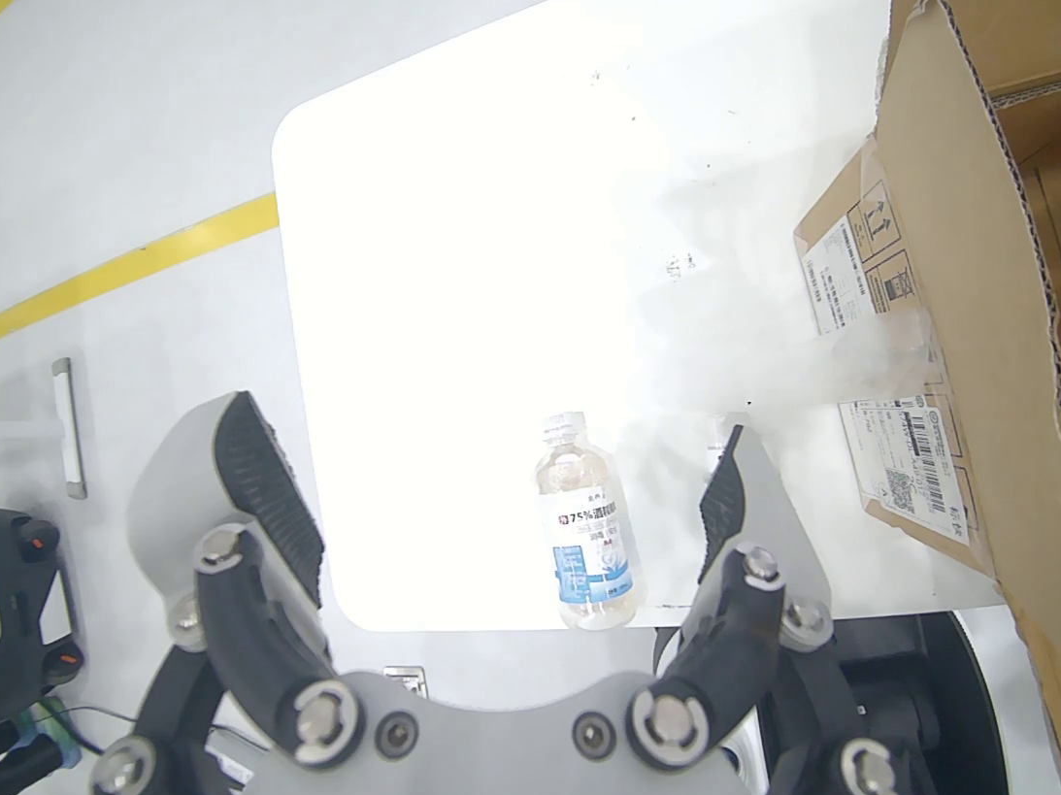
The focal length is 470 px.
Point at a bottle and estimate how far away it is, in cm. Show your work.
Pixel: (589, 533)
Endpoints: (559, 412), (609, 628)
Size in the image = √((609 - 559)² + (628 - 412)²) = 222 px
Actual size ≈ 17.9 cm
Depth = focal length · actual size / size in the image = 470 · 17.9 / 222 = 37.9 cm
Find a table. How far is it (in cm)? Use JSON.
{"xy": [480, 212], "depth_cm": 45.6}
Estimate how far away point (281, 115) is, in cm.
130.4
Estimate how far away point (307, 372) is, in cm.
51.9
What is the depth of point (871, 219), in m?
0.248
